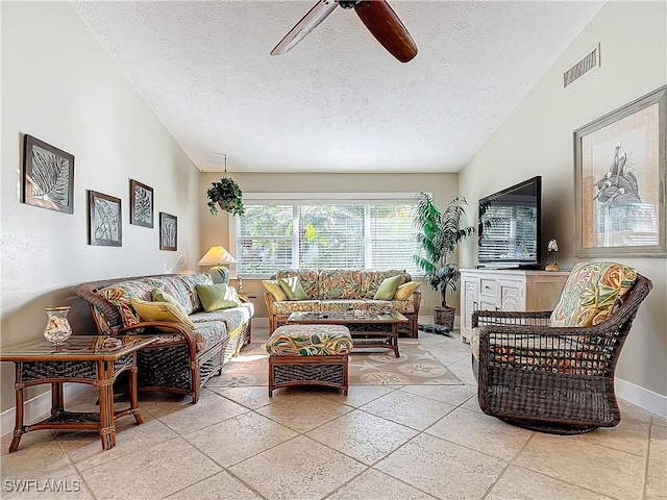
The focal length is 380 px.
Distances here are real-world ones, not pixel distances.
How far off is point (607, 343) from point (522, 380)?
52 cm

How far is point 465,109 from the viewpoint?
4.45m

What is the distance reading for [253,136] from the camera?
16.4 feet

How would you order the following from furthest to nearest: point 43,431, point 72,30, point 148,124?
point 148,124
point 72,30
point 43,431

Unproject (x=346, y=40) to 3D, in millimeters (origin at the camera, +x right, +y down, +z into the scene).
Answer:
(116, -1868, 3342)

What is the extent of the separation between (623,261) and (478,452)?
194 centimetres

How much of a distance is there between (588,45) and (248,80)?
10.2ft

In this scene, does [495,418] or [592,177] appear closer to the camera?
[495,418]

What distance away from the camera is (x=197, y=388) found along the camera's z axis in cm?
273

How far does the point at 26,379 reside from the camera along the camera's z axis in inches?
80.9

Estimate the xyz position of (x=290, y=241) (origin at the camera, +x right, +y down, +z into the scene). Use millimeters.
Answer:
(-710, -145, 6168)

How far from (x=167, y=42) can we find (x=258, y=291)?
3.76m

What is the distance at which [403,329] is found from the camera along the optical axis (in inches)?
201

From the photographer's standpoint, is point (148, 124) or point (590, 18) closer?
point (590, 18)

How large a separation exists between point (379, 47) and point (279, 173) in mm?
3061

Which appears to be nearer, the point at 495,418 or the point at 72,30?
the point at 495,418

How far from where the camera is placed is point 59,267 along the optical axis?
277 centimetres

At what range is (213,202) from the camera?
5.32m

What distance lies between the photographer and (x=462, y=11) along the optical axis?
3.05 metres

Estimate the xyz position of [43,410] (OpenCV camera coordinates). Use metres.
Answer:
(-1.96, 1.09, 2.53)

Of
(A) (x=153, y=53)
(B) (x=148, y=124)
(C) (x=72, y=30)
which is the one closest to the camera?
(C) (x=72, y=30)

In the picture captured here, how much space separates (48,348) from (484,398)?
256cm

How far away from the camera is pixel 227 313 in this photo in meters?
3.94
